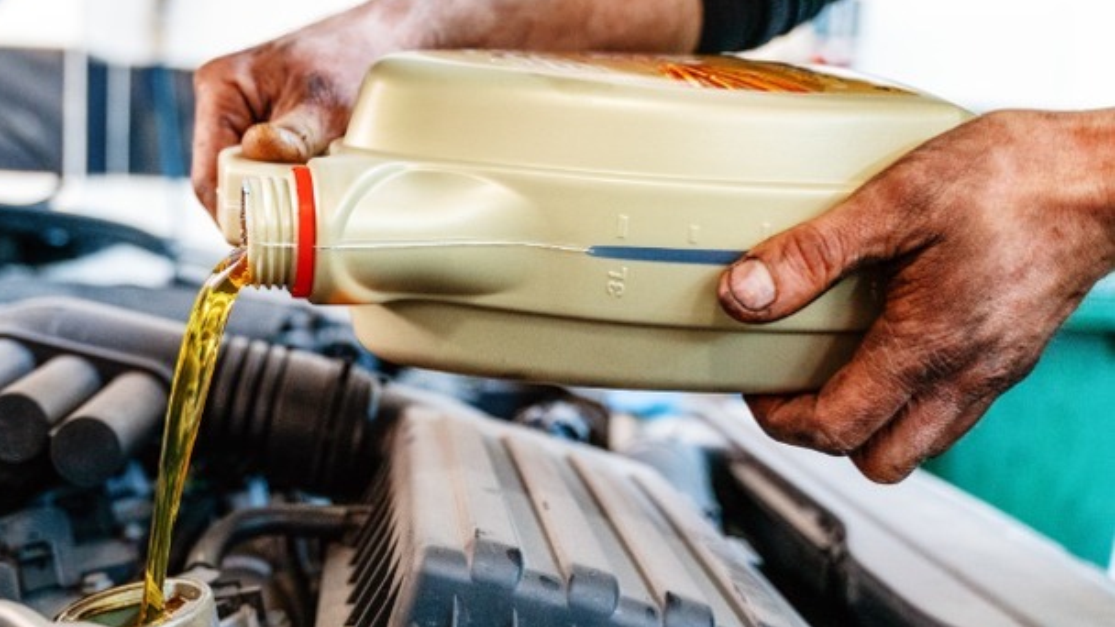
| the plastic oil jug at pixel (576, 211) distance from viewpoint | 66.3 centimeters. |
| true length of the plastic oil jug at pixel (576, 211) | 29.0 centimeters. |
